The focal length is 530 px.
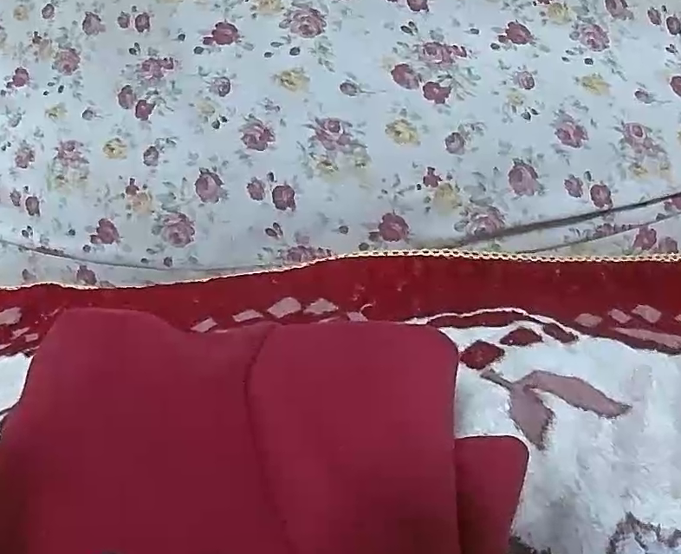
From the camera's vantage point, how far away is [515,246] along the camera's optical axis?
428 mm

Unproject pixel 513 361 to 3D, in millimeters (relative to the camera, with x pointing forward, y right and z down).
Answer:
(294, 100, 46)

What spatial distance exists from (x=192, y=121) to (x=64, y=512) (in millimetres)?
376

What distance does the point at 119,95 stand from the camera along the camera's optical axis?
0.475 metres

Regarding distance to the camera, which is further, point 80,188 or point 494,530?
point 80,188

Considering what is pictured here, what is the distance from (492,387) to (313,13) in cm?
36.2

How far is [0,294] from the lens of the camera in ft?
1.601

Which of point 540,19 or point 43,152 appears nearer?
point 540,19

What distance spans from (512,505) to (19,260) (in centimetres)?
52.5

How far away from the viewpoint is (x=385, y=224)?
17.47 inches

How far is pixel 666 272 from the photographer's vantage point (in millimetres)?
395

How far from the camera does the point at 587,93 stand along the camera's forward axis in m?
0.418

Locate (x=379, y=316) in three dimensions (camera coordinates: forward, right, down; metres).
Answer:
(0.365, 0.027, 0.027)

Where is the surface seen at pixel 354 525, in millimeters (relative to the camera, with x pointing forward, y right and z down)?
(143, 4, 72)

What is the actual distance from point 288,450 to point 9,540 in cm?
11.0

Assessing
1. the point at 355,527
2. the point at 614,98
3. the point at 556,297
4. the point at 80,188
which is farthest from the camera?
the point at 80,188

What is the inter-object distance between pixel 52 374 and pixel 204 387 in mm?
81

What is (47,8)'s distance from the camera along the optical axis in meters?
0.479

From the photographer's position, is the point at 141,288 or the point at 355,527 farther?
the point at 141,288

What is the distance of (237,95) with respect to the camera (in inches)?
17.81

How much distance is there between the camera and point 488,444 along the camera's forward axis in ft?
0.659

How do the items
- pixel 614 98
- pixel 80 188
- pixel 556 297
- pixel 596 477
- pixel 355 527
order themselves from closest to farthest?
pixel 355 527 → pixel 596 477 → pixel 556 297 → pixel 614 98 → pixel 80 188

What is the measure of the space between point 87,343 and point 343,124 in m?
0.289
